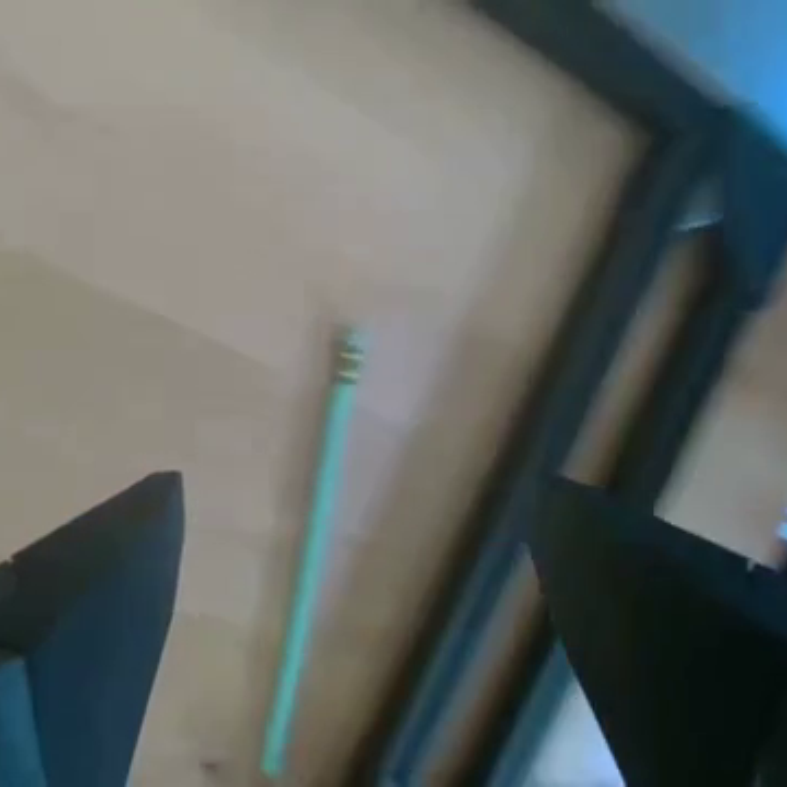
(1) Side offset from my fingertips to the thin green stick at (309, 556), in centimetres? Just the number. Count right as positive.
Solution: -0.8
(2) Depth of the thin green stick at (309, 556) from the viewer, in centimetres? Just the number.
Solution: 26.1
(3) Give the vertical distance between the gripper's pointing direction and the thin green stick at (309, 556) in the hand-mounted camera view. Report lengths in centimetres. Just the number. Use signs: + is up.
Solution: -9.3
